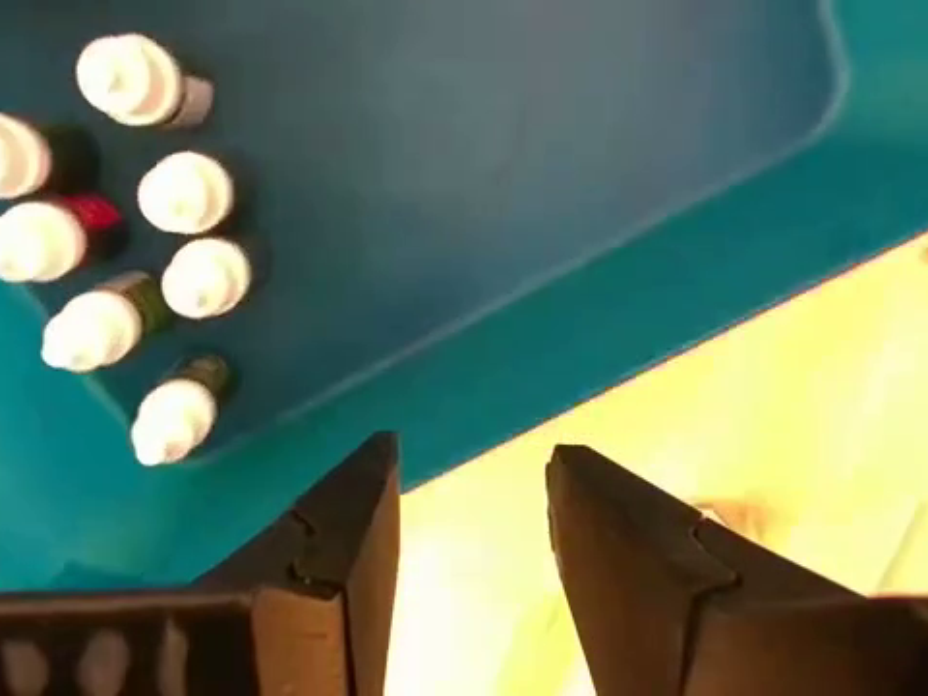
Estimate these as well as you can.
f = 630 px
Prompt: lateral delta fingertips to the white cap at (207,279)
Response: Left: 0.060 meters.

Prompt: How do I get my jaws over to the small white-capped bottle at (184,194)? Need all three directions.
Response: Left: 0.063 meters, up: 0.042 meters and forward: 0.044 meters.

Prompt: camera view, up or down, to get the fingers pointed at the blue tray at (550,176)
Response: Up.

